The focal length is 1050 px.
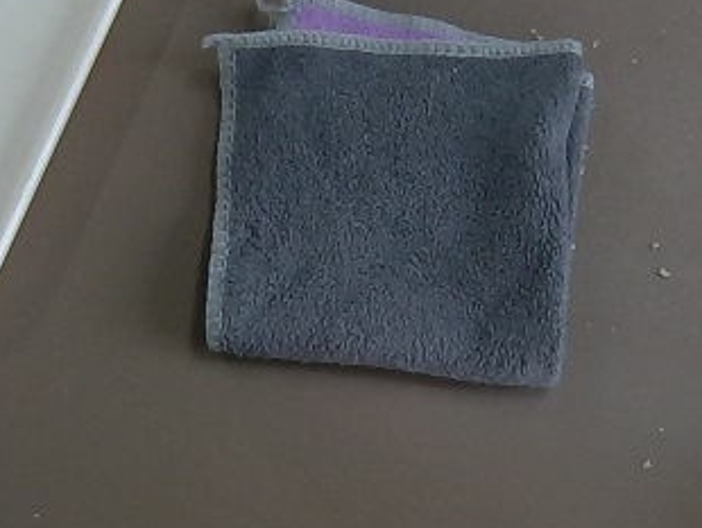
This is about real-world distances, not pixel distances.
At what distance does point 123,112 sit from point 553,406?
0.184m

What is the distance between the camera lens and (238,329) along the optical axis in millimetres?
351

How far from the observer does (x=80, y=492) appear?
13.77 inches

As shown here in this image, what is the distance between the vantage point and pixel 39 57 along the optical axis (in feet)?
1.261

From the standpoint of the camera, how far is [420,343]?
35.1 cm

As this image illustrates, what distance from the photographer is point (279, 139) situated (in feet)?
1.212

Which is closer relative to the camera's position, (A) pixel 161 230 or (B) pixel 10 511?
(B) pixel 10 511

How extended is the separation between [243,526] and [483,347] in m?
0.101

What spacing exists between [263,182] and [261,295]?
41 mm

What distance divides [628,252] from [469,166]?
65 millimetres

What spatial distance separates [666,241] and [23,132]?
9.07 inches

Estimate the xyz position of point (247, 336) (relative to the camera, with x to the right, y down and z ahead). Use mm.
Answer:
(-34, 24, 351)

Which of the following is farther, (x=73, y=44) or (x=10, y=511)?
(x=73, y=44)

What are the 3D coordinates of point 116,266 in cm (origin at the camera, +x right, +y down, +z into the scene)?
(-8.1, 0.1, 36.9)

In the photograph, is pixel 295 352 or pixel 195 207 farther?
pixel 195 207

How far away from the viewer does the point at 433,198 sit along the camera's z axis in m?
0.367

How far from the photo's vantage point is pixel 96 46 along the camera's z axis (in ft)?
1.233

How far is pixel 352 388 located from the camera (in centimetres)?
36.0

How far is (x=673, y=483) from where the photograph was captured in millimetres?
354

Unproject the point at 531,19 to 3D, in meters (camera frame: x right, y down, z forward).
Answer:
(0.066, -0.089, 0.393)

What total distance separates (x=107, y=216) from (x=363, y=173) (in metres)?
0.091
